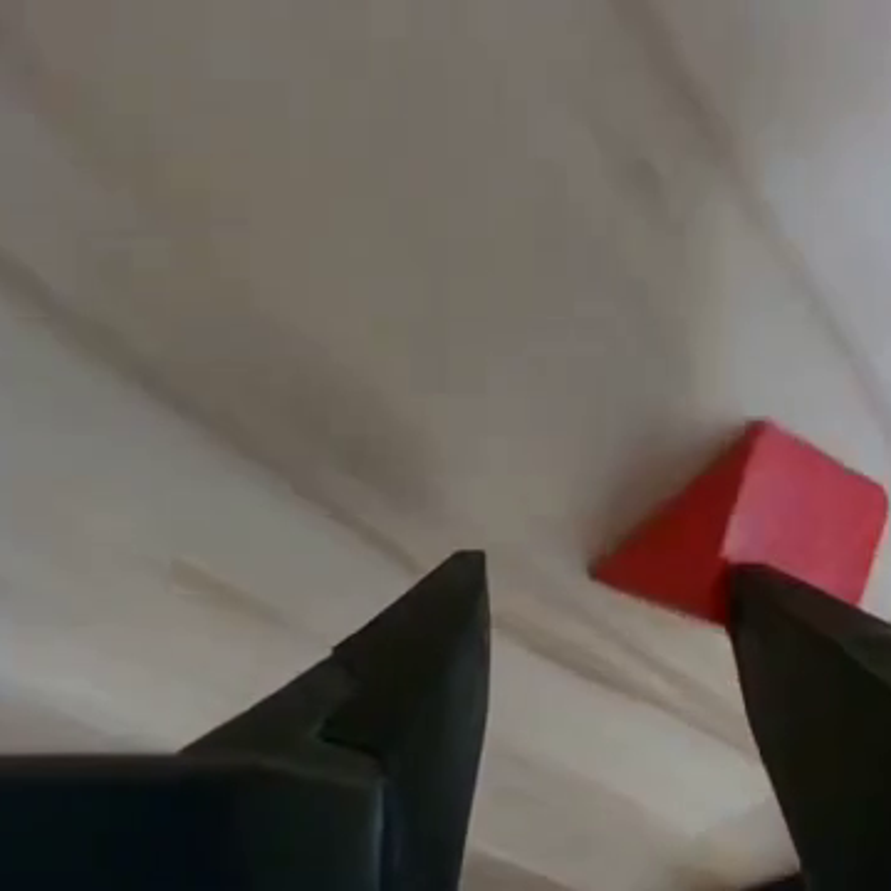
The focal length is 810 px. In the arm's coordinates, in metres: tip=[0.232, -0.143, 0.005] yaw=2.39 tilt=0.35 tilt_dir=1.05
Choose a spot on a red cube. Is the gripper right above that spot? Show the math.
Red cube: pixel (761, 528)
Going straight down, the gripper lands at: (604, 516)
Offset right in the picture ~ 0.020 m
Offset up in the picture ~ 0.005 m
Picture right, in the arm's axes = (cos(yaw), sin(yaw)) = (cos(2.39), sin(2.39)) = (-0.731, 0.683)
Picture up, in the arm's axes = (-sin(yaw), cos(yaw)) = (-0.683, -0.731)
Move = offset right * picture right + offset up * picture up = 0.020 * (-0.731, 0.683) + 0.005 * (-0.683, -0.731) = (-0.018, 0.010) m
New position = tip + move = (0.232, -0.143) + (-0.018, 0.010) = (0.214, -0.133) m
Length of the move = sqrt((-0.018)**2 + 0.010**2) = 0.021 m
Lined up (within 0.02 m)? 0.021 >= 0.02, so no
